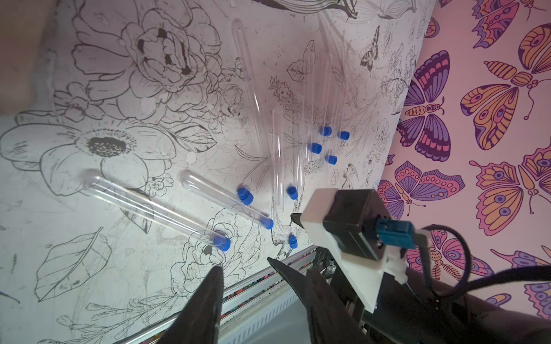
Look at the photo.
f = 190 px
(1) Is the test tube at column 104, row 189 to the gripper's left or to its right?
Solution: Left
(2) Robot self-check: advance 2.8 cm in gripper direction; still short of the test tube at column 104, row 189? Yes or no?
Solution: Yes
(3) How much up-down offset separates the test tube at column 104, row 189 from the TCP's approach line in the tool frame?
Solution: Up: 0.5 cm
